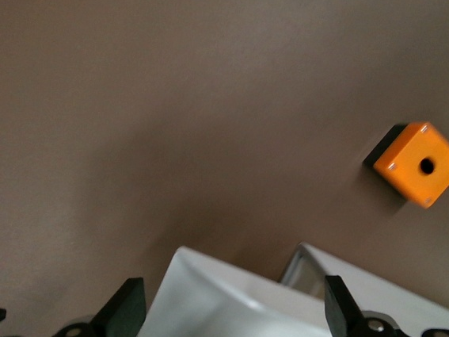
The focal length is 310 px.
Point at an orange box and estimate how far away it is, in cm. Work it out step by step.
Position in the image: (420, 162)
Opposite edges: (394, 187), (440, 134)
Apparent size = sqrt((440 - 394)**2 + (187 - 134)**2) = 70 px
Physical size ~ 8.2 cm
Distance = focal length * physical size / apparent size = 310 * 8.2 / 70 = 36.3 cm
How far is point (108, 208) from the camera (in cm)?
39.2
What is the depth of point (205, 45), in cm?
37.8
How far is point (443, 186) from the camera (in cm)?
37.1
